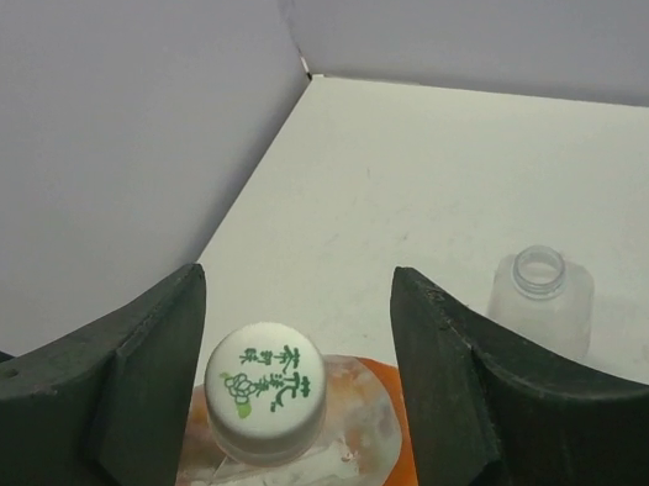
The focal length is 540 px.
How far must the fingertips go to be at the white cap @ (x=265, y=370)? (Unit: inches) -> ~1.3 in
